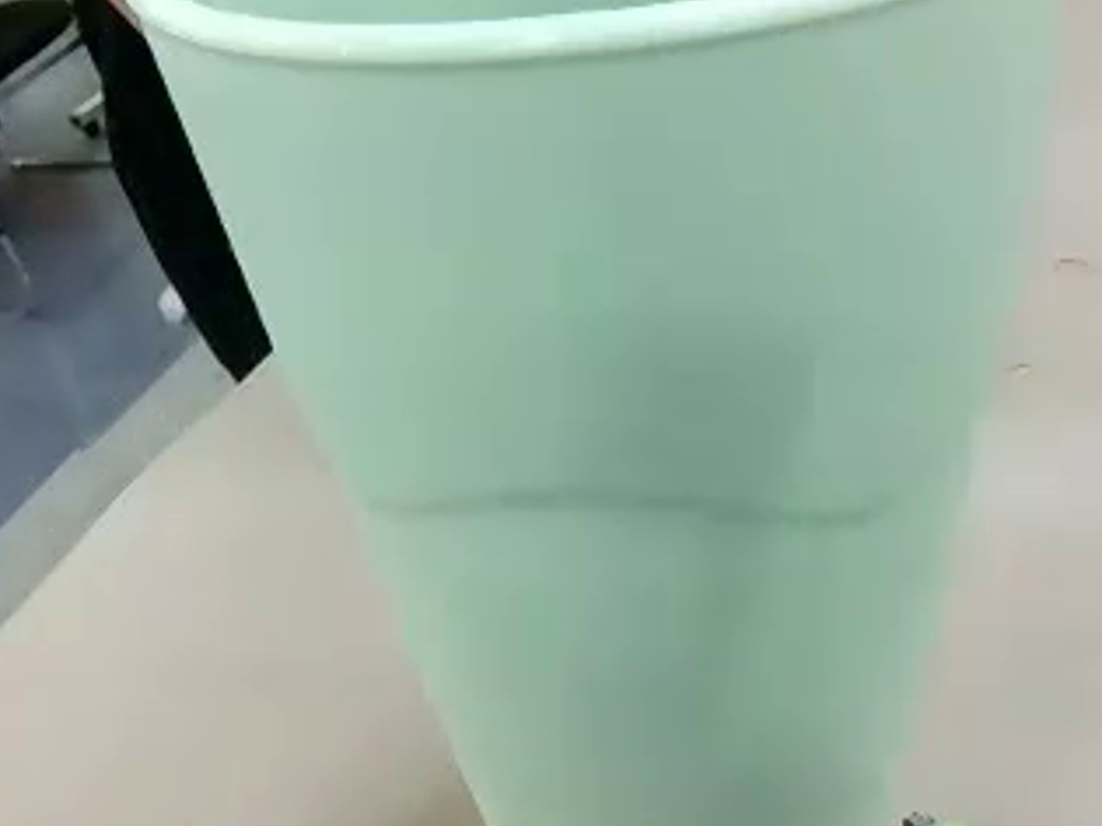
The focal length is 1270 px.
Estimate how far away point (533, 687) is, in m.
0.137
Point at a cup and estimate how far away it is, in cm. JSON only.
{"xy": [610, 92], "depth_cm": 8.0}
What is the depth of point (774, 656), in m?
0.128
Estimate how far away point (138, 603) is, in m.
0.277
